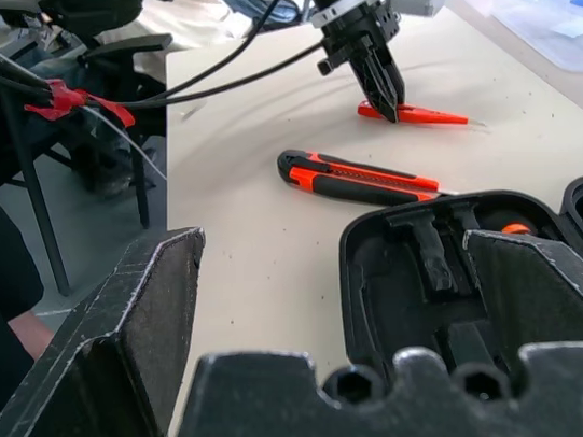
### Tell me the distance between the spot at 258,289 and the spot at 314,343. Use inches.
2.3

### Tell me the distance between the spot at 399,285 and the spot at 94,314. Use inches.
9.1

### Tell me the distance between the spot at 185,281 and the spot at 360,58. Use inches.
13.1

### More than 20 inches between the camera and the spot at 258,289?
no

### Along the viewing direction, how far away is the spot at 94,314, in inches?
2.4

